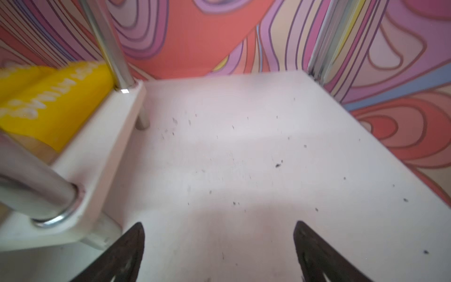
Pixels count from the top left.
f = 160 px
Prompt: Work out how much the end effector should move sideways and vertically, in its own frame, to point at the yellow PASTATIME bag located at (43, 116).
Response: 5.9 inches left and 1.7 inches up

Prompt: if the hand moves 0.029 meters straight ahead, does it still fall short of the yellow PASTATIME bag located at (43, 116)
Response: yep

